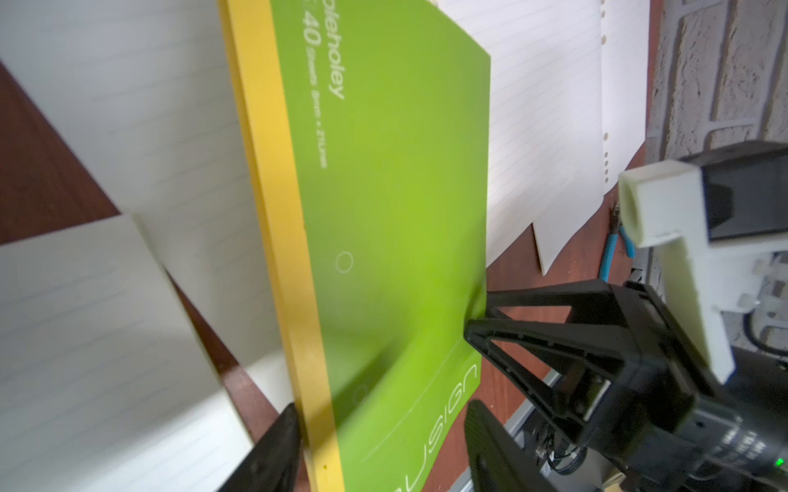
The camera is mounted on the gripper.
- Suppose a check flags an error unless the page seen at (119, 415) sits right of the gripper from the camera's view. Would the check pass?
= no
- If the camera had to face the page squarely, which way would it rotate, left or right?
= left
